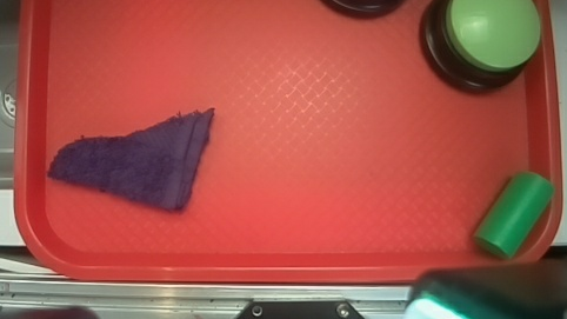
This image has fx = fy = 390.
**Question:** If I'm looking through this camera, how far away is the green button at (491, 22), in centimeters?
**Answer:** 27.3 centimeters

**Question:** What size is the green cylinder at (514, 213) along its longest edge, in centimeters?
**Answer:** 6.8 centimeters

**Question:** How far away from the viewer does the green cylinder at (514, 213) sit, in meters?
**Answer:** 0.276 meters

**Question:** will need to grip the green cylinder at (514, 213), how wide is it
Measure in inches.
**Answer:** 1.3 inches

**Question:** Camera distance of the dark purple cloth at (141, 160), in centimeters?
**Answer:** 28.1 centimeters

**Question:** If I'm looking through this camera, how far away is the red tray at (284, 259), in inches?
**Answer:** 11.3 inches

